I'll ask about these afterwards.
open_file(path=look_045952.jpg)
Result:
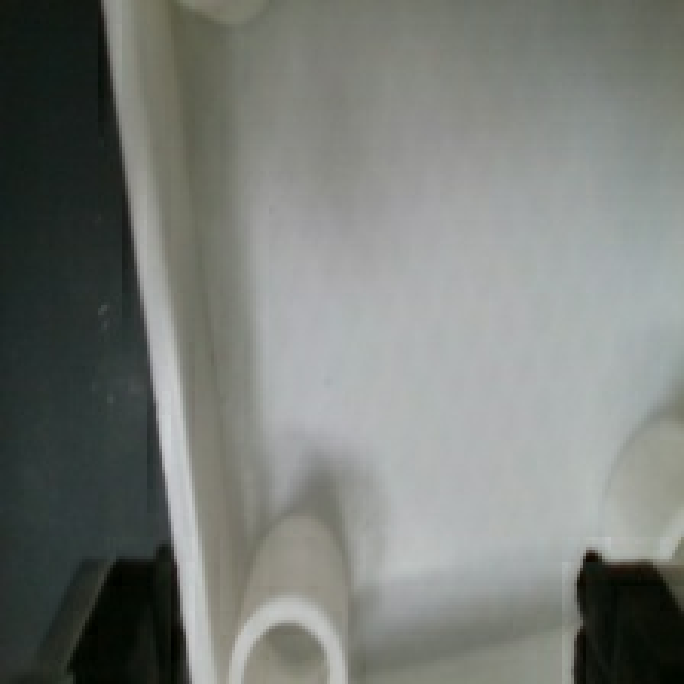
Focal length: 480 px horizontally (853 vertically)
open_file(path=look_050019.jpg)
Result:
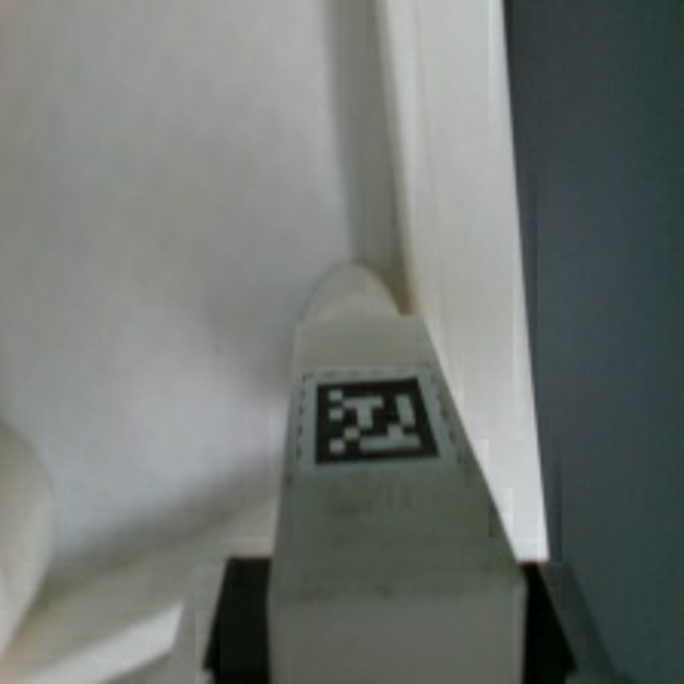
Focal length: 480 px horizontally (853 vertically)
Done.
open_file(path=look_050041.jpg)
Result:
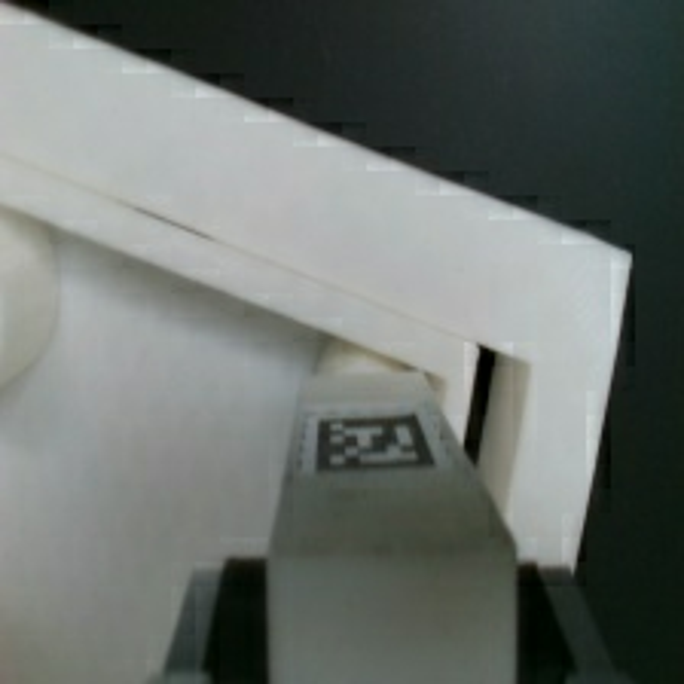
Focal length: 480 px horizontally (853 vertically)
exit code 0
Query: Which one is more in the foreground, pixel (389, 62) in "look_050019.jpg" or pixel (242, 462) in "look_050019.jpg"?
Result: Pixel (389, 62) in "look_050019.jpg"
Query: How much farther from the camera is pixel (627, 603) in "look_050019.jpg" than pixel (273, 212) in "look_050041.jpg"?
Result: 0.052 m
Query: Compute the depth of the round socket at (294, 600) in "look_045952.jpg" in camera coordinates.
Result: 0.134 m
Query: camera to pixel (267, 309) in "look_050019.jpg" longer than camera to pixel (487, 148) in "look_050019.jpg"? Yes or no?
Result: Yes
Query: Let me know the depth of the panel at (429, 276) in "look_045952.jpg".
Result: 0.145 m
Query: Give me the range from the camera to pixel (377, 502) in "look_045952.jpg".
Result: 0.157 m
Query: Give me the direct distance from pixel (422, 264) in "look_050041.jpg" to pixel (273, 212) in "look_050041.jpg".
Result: 0.038 m
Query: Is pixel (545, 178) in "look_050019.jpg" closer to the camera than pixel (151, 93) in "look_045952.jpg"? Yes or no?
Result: No
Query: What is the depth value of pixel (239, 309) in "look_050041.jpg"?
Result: 0.151 m
